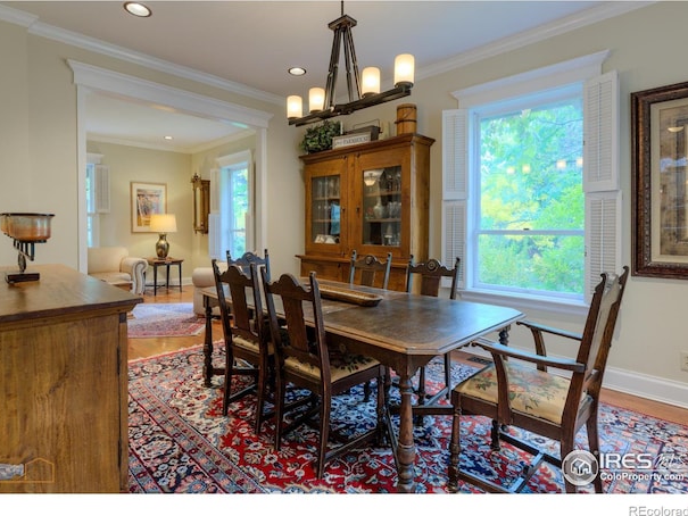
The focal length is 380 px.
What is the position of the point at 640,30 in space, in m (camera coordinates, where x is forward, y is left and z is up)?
(2.63, -2.03, 1.56)

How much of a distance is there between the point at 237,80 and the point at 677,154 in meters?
3.80

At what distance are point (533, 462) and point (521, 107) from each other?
2782 millimetres

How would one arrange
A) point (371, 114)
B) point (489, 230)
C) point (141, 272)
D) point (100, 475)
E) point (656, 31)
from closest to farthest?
point (100, 475) < point (656, 31) < point (489, 230) < point (371, 114) < point (141, 272)

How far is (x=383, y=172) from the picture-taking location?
3820 millimetres

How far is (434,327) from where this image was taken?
1.73 metres

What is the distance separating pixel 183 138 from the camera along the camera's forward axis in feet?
21.9

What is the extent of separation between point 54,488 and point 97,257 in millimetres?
5621

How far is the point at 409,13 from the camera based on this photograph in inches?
109

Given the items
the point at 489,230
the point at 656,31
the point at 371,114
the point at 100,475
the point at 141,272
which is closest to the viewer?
the point at 100,475

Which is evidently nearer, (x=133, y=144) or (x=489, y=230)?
(x=489, y=230)

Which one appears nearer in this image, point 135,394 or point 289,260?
point 135,394

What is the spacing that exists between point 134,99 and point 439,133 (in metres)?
2.89

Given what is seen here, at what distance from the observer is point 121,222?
22.6ft

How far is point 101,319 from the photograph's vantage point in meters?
1.18

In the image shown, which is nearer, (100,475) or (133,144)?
(100,475)

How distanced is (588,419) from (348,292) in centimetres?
135

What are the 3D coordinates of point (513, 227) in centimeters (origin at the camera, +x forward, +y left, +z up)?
(339, -150, 27)

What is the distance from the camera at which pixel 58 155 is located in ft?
10.1

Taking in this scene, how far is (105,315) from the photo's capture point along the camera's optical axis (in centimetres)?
118

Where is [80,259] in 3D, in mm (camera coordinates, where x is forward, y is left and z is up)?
(3210, 2253, -14)

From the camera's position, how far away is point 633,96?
2.64m

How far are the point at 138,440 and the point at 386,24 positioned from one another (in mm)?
3251
